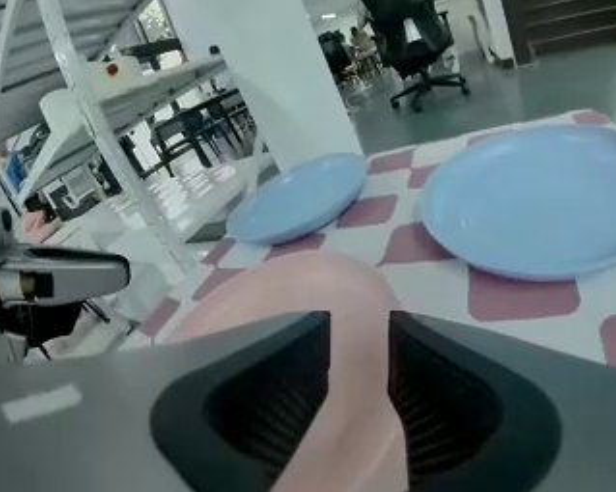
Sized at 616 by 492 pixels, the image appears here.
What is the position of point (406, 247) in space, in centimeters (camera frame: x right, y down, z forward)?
(10.2, 0.5, 29.8)

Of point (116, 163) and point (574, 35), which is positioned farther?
point (574, 35)

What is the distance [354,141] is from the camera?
104.2 centimetres

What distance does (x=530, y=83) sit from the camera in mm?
1342

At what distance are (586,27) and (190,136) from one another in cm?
423.1

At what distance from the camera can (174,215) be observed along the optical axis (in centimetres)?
98.8

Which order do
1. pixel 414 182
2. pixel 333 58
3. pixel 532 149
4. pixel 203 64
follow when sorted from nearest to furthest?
1. pixel 532 149
2. pixel 414 182
3. pixel 203 64
4. pixel 333 58

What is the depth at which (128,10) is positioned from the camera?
0.94 metres

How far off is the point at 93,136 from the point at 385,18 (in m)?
1.84

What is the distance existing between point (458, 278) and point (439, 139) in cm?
137.9

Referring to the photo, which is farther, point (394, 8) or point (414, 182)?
point (394, 8)

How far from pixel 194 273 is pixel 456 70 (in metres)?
2.93

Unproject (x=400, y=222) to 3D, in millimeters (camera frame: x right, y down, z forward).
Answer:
(109, -25, 334)

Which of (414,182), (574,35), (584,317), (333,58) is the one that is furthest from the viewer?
(333,58)

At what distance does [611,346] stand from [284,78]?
92.1 centimetres

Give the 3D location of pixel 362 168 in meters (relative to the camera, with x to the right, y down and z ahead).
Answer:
(0.081, -0.116, 0.427)

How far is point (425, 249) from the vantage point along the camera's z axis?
0.923ft

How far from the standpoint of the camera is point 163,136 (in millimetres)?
3073

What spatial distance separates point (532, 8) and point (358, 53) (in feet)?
11.82

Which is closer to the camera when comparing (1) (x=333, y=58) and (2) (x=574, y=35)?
(2) (x=574, y=35)

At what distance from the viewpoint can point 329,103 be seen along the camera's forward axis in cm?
92.7

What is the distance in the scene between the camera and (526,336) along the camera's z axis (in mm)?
169

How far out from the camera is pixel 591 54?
3.950 ft
